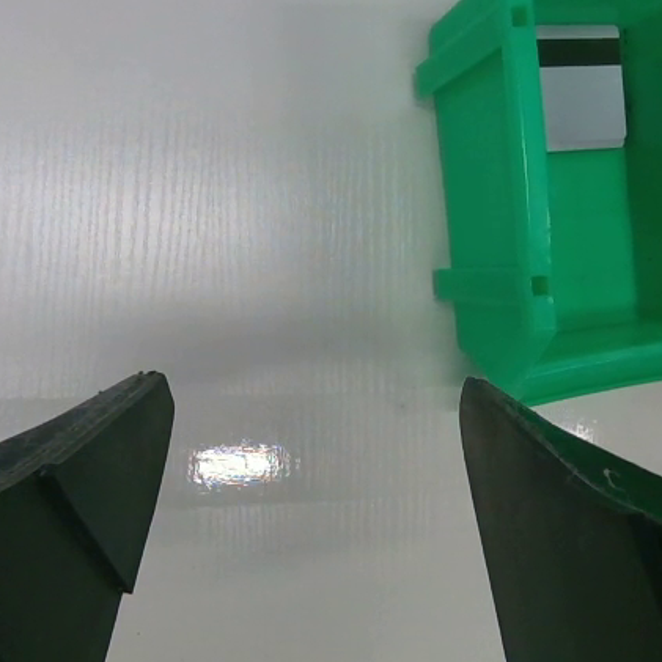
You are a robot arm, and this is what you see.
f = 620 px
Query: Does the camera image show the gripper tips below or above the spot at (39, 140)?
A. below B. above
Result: A. below
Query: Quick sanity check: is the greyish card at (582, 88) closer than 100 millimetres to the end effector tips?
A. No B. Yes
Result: A. No
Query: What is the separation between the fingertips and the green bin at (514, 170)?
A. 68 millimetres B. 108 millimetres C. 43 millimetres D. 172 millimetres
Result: B. 108 millimetres
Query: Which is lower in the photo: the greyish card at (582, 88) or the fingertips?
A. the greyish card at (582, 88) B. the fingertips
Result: B. the fingertips
